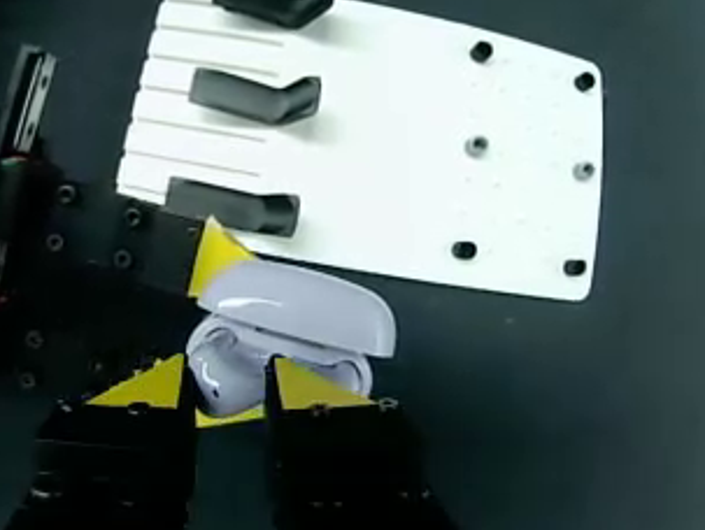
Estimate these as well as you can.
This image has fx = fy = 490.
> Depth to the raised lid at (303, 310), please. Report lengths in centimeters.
About 11.2 cm
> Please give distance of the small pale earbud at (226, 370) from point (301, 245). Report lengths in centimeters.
About 16.1 cm
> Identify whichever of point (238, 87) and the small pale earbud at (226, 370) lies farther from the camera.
Point (238, 87)
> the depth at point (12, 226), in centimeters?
About 10.8 cm
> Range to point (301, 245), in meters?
About 0.268 m
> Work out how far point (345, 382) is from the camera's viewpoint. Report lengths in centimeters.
About 12.2 cm
